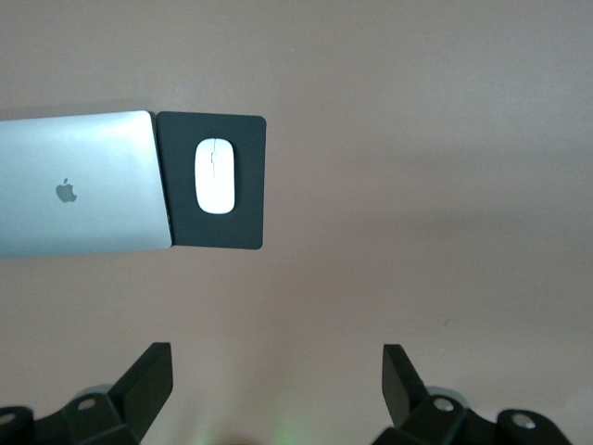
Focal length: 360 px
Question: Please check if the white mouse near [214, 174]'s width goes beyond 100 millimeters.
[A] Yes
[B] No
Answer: [B] No

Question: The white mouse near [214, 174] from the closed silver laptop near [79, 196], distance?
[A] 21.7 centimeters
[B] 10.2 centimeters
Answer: [A] 21.7 centimeters

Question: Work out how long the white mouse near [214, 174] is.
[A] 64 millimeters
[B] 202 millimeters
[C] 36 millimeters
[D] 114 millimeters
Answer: [D] 114 millimeters

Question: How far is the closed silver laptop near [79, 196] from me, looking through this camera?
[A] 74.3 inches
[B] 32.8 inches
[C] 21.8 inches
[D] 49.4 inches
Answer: [C] 21.8 inches

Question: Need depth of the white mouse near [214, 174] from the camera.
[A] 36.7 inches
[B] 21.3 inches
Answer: [B] 21.3 inches

